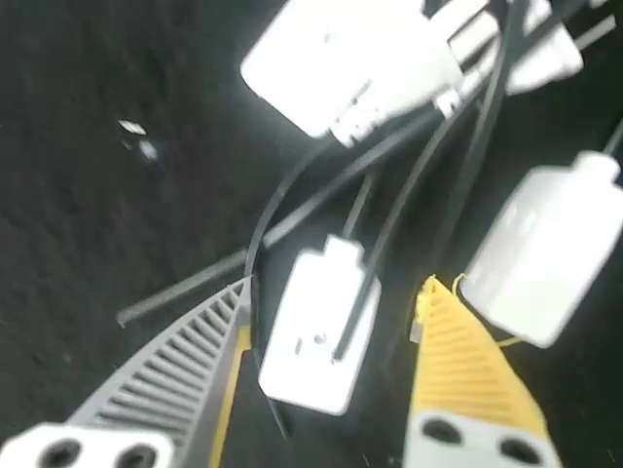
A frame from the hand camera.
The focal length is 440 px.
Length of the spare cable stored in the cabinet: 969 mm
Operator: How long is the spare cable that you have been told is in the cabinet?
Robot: The spare cable in the cabinet is 969 mm long.
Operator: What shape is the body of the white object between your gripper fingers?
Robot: Roughly rectangular with rounded corners
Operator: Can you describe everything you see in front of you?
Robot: Several white plastic pieces, some with thin stems or cords, lie on a dark surface with black cables or rods crossing over them. My two ribbed gripper fingers, one grey and one yellow, reach in from the bottom of the view. A couple of small bright specks are on the surface to the left.
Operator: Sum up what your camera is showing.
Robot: My grey and yellow gripper fingers are open over white plastic pieces and black cables or rods on a dark surface.
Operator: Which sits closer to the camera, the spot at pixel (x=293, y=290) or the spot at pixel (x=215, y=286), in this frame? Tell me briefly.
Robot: It looks like the spot at pixel (x=293, y=290) is nearer.
